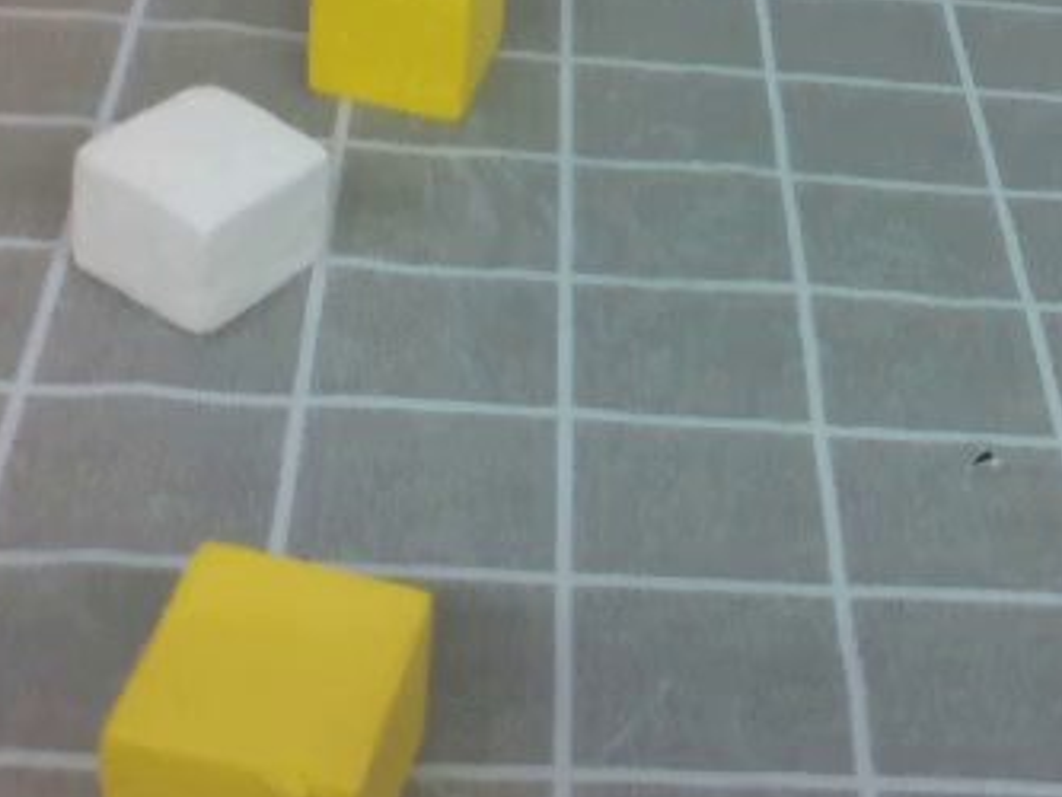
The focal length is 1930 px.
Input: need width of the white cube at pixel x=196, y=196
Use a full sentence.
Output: In reality, the white cube at pixel x=196, y=196 is 0.044 m wide.
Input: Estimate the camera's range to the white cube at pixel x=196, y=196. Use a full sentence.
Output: The white cube at pixel x=196, y=196 has a depth from the camera of 0.353 m.
